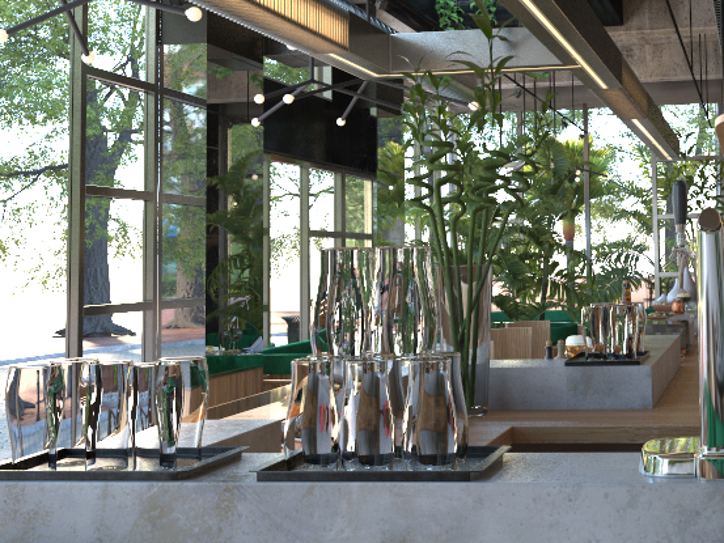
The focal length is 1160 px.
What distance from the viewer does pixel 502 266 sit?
13010 mm

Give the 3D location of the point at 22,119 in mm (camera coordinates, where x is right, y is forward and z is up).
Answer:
(-2080, 7754, 967)

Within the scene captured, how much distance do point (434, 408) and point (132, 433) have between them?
0.58m

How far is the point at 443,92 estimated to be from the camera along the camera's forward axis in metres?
13.3

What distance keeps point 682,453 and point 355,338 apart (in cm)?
64

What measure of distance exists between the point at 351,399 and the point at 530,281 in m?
10.6

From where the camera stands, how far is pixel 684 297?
7298 mm

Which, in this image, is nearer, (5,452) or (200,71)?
(5,452)

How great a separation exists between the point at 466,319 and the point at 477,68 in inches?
35.6

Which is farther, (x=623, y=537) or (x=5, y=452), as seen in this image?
(x=5, y=452)

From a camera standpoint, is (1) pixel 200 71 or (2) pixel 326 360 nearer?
(2) pixel 326 360

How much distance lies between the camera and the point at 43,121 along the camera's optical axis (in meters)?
7.96

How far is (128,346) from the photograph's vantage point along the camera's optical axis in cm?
897

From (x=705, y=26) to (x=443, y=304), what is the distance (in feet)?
28.6

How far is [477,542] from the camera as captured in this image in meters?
2.08

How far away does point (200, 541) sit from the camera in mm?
2245

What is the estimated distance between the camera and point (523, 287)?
1268 cm

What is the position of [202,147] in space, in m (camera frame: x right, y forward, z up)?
(-1.18, 9.10, 0.95)

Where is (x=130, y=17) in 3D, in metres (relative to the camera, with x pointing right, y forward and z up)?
(-1.69, 8.92, 1.88)

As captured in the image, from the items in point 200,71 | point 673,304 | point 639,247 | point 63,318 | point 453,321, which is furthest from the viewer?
point 639,247

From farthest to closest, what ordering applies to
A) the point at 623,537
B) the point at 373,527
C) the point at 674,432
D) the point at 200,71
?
the point at 200,71 > the point at 674,432 > the point at 373,527 > the point at 623,537

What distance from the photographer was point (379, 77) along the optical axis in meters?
4.60

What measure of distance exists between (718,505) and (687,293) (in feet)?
18.3
